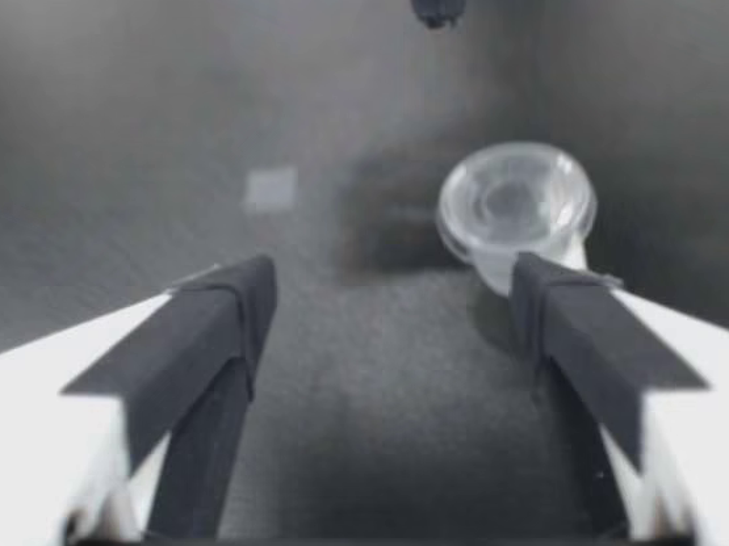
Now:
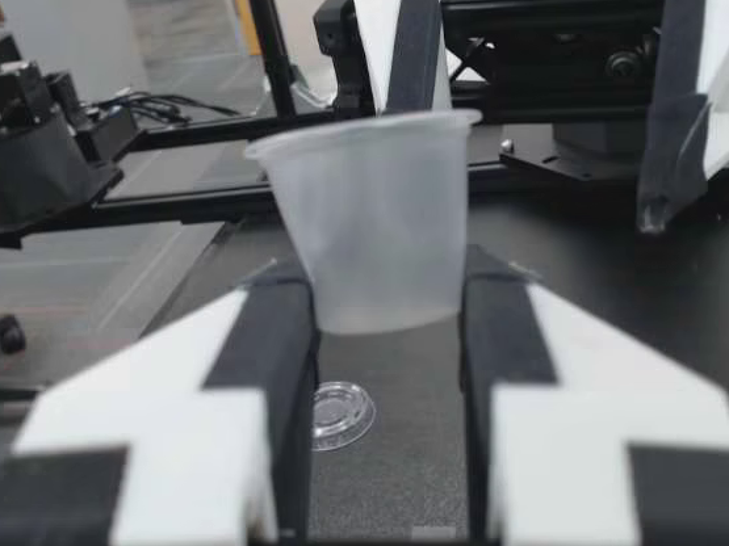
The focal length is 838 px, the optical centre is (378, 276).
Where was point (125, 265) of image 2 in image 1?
out of view
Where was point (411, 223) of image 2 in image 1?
moved
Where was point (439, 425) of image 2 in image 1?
[272, 68]
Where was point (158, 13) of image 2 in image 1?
out of view
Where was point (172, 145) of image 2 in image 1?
out of view
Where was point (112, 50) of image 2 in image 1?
out of view
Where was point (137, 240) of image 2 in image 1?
out of view
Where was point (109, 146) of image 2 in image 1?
out of view
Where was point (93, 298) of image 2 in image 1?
out of view
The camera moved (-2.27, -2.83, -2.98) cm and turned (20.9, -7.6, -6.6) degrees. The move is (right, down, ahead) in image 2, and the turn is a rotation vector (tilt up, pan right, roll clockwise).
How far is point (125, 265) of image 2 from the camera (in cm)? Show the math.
Match in image 1: out of view, so can't triangulate
Depth by eye: about 241.5 cm
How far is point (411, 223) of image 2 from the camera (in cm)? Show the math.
Match in image 1: it moved, so can't triangulate
Depth by eye: about 10.8 cm
